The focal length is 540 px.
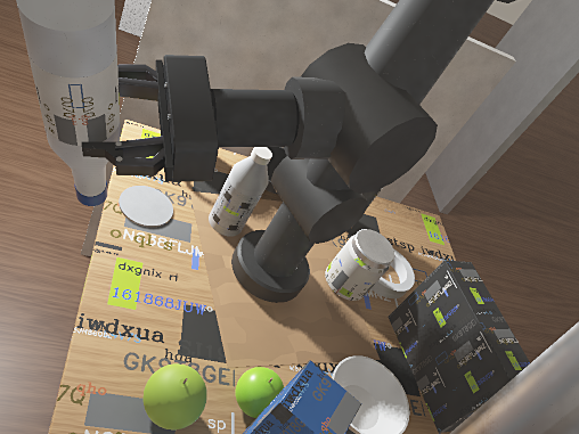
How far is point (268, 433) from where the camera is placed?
0.54 metres

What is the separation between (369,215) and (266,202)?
0.24m

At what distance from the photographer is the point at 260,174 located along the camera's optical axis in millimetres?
827

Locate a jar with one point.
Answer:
(359, 264)

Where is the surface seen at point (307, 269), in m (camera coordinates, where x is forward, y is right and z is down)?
(0.880, 0.029, 0.085)

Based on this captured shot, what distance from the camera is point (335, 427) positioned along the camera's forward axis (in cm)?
51.5

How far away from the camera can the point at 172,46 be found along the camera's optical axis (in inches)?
42.14

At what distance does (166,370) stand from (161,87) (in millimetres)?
334

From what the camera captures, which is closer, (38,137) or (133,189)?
(133,189)

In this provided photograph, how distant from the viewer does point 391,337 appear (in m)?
0.91

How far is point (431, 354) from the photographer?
84.3 centimetres

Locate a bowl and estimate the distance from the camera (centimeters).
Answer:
(375,398), 80.3 centimeters

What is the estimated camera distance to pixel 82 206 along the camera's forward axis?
160.4 cm

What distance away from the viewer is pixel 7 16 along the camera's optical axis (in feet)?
6.76

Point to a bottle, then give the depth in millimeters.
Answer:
(241,193), 837 millimeters

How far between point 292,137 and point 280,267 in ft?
1.22

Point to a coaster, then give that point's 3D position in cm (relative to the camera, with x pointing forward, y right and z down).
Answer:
(146, 206), at (86.4, -22.9, -1.6)

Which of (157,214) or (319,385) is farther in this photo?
(157,214)

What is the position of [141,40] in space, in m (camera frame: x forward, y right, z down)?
(1.057, -0.289, -0.345)

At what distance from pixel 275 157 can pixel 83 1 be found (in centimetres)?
72.7
